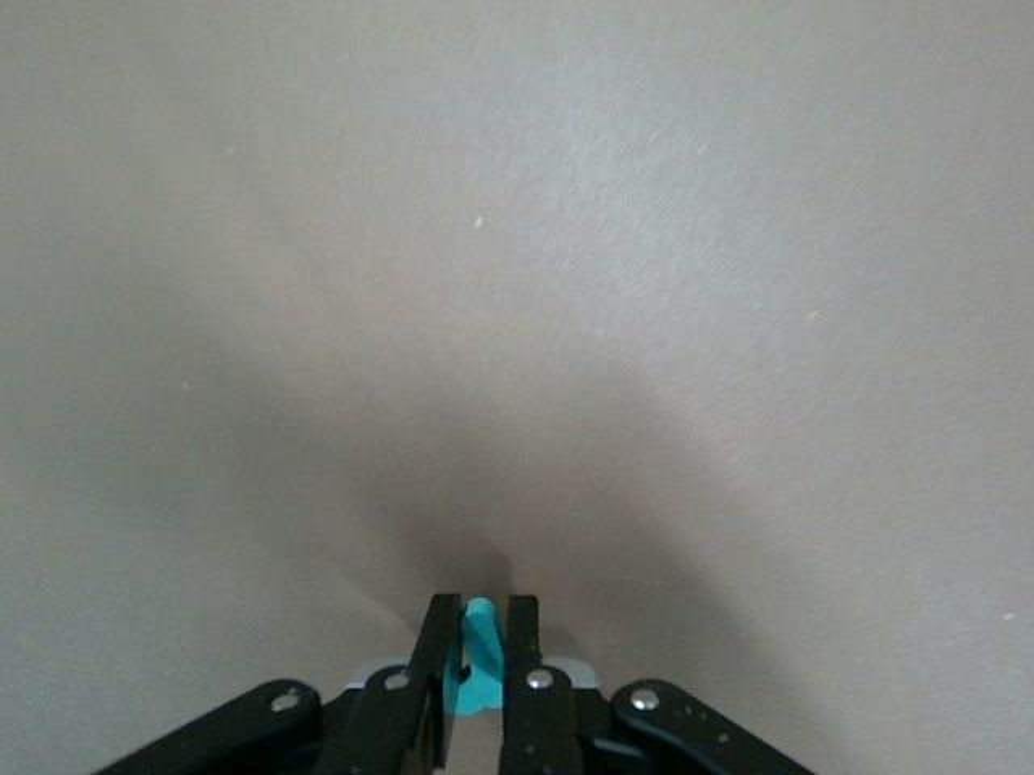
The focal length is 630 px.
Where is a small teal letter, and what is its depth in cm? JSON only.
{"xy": [480, 654], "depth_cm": 15.3}
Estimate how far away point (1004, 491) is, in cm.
15.3
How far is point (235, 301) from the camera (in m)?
0.166
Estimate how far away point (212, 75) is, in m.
0.163
